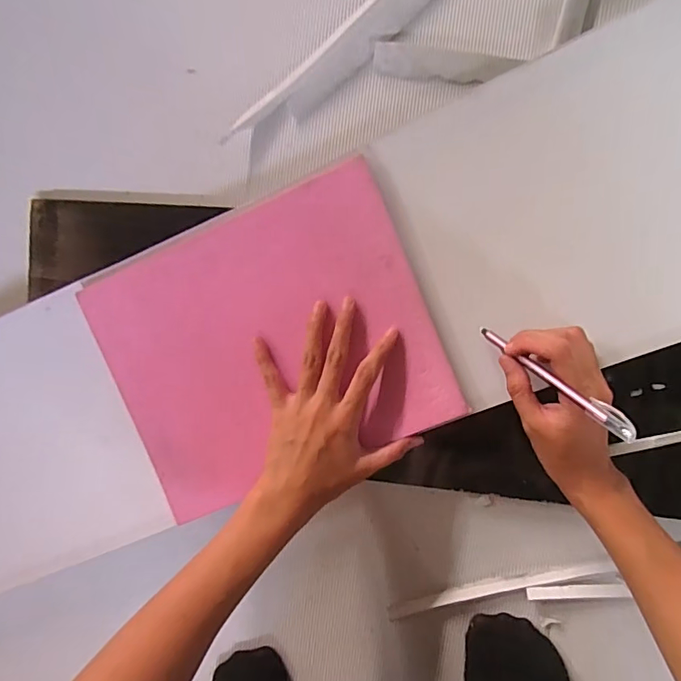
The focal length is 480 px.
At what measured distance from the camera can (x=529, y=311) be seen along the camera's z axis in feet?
1.208

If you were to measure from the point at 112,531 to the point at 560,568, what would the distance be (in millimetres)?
414

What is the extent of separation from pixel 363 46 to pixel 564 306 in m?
0.269

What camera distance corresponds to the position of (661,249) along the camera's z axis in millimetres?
348

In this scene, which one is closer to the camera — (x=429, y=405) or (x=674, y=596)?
(x=674, y=596)

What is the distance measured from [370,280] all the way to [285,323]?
0.077 meters

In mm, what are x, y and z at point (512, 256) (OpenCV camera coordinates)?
(134, -64, 371)

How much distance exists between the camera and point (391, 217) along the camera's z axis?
0.386 meters

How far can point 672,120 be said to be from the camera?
1.096 ft

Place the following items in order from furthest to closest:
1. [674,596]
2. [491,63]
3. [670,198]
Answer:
[491,63], [670,198], [674,596]

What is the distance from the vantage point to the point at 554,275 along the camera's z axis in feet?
1.198

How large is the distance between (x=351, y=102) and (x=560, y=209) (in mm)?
197

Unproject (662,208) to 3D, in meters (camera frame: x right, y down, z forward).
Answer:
(0.236, -0.096, 0.346)

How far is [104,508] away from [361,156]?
0.394 metres

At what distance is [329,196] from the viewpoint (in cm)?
38.7

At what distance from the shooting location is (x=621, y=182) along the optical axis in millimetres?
351

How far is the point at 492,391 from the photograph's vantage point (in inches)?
14.74

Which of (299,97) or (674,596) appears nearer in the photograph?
(674,596)

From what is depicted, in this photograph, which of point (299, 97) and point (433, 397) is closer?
point (433, 397)

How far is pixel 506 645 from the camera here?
394 millimetres

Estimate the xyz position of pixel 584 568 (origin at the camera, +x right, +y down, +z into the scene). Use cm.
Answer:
(20.7, 19.4, 37.8)

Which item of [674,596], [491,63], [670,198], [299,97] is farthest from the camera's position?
[299,97]

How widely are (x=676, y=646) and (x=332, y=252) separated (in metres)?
0.359
